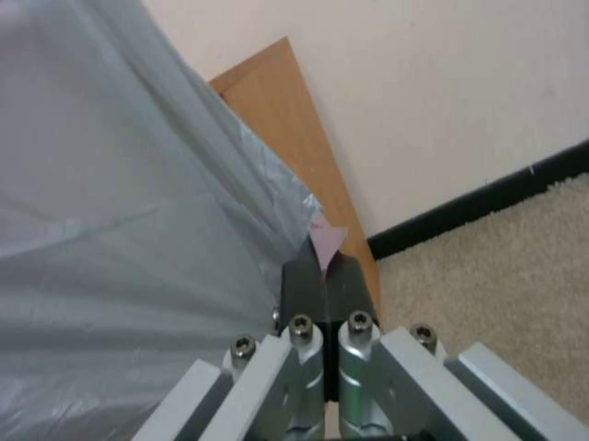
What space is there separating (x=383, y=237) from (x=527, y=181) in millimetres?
316

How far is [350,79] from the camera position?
0.615m

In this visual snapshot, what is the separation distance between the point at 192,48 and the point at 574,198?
80.9 cm

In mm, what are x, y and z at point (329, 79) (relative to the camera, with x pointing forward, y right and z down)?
(620, 70, -224)

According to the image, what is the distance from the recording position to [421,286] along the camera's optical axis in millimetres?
652

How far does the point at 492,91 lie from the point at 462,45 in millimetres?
95

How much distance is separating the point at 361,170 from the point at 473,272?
0.921ft

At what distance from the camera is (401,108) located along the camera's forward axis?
623mm

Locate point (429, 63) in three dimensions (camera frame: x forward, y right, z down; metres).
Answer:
(0.582, 0.259, -0.235)

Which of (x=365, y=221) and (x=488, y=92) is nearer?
(x=488, y=92)

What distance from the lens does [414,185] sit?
0.684 metres

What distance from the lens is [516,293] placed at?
1.748ft

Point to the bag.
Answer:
(123, 183)

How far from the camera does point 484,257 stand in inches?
24.40

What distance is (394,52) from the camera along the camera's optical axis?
58.4 centimetres

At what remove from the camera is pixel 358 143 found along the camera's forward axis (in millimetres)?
664

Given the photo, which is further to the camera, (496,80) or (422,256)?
(422,256)

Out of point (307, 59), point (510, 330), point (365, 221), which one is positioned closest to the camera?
point (510, 330)
